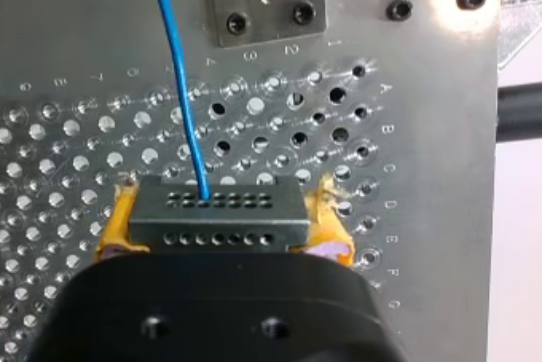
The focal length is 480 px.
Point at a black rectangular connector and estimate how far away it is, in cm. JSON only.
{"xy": [216, 228], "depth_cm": 11.1}
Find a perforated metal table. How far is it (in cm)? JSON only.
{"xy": [0, 177], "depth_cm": 27.7}
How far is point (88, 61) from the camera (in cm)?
24.7
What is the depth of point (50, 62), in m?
0.250
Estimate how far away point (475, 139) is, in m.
0.234
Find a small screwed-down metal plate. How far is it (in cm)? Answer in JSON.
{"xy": [267, 11], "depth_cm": 22.2}
